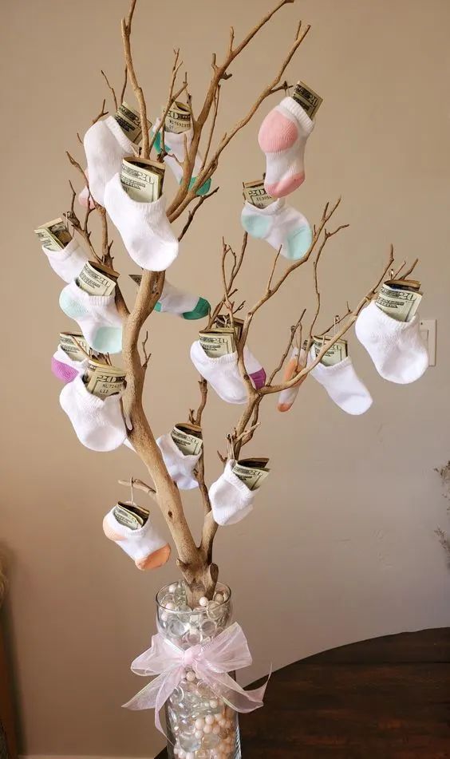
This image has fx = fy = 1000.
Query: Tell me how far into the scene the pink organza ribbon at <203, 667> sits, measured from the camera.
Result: 130.0 cm.
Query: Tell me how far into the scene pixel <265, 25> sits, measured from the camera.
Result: 197.9 cm.
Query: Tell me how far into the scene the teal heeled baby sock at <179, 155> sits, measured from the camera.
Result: 133.7 cm.
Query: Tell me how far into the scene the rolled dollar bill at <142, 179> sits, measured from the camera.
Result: 114.6 cm.
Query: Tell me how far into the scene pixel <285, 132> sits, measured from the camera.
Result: 121.6 cm.
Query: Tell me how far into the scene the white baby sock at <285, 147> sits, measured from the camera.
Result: 122.2 cm.
